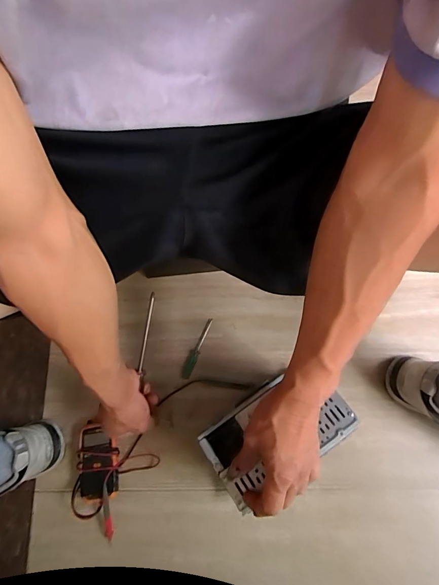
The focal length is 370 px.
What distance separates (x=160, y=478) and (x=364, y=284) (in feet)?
1.566

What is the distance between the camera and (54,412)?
62.5cm

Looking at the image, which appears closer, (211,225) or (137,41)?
(137,41)

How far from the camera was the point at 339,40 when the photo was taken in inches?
11.83

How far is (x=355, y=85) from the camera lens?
32.9 centimetres

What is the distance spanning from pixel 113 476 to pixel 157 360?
196 millimetres

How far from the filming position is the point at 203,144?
32.8 cm

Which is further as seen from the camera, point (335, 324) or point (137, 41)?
point (335, 324)

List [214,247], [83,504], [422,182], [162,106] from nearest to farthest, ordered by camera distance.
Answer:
[422,182] → [162,106] → [214,247] → [83,504]

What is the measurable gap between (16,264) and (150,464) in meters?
0.438

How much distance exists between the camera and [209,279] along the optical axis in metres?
0.694

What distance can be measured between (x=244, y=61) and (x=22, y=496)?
681 millimetres

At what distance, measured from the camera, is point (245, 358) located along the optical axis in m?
0.668

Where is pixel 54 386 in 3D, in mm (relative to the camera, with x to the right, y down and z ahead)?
(-293, 167, 649)

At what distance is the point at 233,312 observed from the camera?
68.4 centimetres

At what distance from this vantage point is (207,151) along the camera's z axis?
0.333 meters

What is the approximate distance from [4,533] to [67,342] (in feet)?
1.411

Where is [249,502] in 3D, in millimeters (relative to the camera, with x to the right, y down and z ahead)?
(33, 232, 403)

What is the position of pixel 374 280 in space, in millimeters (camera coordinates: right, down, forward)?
(127, -10, 298)

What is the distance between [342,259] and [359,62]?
17.3 centimetres

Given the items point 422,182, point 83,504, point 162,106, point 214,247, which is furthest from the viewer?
point 83,504

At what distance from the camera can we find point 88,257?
1.097ft

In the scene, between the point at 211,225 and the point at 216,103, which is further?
the point at 211,225
